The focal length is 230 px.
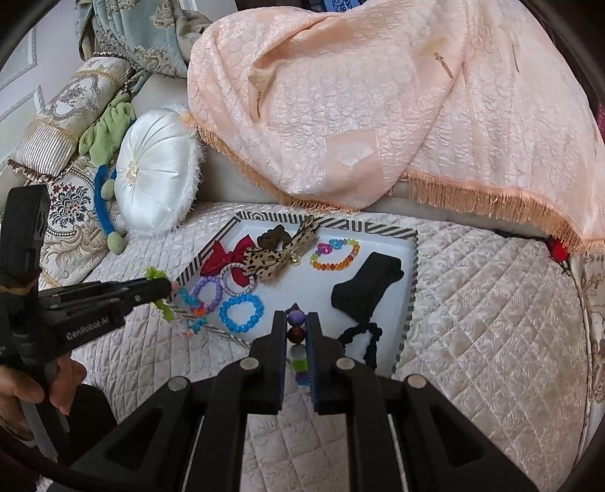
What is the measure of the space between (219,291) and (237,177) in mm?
350

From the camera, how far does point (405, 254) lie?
0.32 metres

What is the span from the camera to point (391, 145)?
0.30 metres

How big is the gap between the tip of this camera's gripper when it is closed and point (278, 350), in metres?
0.04

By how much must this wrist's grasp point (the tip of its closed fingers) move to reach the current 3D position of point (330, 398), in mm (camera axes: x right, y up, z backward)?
(11, -8, 66)

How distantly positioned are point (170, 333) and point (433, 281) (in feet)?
1.29

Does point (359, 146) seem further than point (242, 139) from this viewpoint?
No

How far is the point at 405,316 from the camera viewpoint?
23.6 centimetres

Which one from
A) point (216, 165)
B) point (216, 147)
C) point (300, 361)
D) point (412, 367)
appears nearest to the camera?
point (300, 361)

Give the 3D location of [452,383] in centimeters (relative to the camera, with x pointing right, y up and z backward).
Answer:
(16.9, -13.2, -17.5)

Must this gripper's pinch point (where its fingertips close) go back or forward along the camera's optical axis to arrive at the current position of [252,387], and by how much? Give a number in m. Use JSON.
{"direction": "back", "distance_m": 0.061}

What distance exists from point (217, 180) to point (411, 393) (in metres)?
0.66

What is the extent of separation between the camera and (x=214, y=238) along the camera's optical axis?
400mm

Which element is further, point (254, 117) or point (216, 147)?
point (216, 147)

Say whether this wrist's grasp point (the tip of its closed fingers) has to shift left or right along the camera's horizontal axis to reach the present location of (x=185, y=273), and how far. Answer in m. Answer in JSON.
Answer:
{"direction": "left", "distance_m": 0.177}

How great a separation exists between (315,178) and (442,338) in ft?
1.04

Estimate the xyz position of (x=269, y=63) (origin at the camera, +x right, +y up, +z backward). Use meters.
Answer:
(-0.046, 0.403, -0.352)

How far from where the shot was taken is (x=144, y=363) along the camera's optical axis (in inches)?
10.69

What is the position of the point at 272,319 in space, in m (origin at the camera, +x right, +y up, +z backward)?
(-0.026, -0.079, -0.292)

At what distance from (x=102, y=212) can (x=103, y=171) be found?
6.36 inches

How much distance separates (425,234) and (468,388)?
25.3 centimetres

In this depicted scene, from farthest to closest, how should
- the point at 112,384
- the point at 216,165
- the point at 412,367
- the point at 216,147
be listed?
the point at 216,165, the point at 216,147, the point at 112,384, the point at 412,367

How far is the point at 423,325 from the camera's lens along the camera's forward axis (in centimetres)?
23.6

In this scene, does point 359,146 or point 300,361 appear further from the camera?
point 359,146

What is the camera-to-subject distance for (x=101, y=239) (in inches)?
22.16

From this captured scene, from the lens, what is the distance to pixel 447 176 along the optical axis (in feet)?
0.94

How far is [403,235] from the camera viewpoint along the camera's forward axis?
315 millimetres
